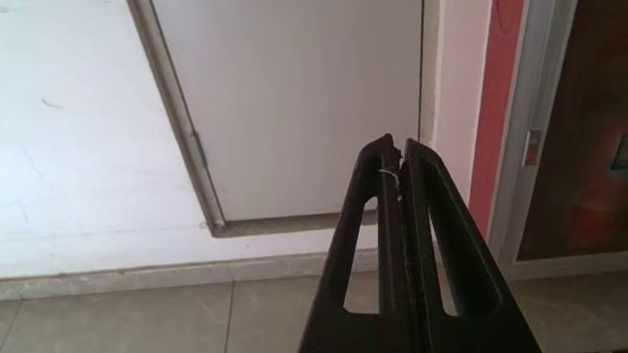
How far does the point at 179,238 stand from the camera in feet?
4.38

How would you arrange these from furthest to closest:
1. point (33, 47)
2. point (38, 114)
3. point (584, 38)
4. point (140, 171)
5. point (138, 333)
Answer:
point (138, 333), point (140, 171), point (38, 114), point (33, 47), point (584, 38)

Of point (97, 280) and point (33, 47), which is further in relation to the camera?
point (97, 280)

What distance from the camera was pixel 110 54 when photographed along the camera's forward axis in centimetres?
99.4

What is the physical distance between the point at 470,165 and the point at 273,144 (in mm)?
442

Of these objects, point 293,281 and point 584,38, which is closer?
point 584,38

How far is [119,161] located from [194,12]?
391mm

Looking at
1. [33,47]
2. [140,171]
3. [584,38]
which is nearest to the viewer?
[584,38]

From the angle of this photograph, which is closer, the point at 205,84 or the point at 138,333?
the point at 205,84

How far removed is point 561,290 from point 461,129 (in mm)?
509

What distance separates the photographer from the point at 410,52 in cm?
102.1

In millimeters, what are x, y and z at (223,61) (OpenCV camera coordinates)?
(-175, -224, 1031)

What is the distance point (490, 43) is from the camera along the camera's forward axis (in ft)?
3.08

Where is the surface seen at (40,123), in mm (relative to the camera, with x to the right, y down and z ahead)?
(-554, -107, 1098)

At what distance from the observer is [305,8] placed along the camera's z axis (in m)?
0.96

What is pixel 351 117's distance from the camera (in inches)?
44.13

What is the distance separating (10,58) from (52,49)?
0.270ft

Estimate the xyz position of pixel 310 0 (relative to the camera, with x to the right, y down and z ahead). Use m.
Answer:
(-0.007, -0.317, 0.949)

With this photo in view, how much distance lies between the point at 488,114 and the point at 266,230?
619mm

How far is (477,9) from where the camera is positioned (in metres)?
0.92

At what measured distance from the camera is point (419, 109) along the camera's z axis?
43.67 inches

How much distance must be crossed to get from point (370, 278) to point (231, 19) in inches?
30.54

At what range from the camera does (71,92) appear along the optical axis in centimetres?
104.8
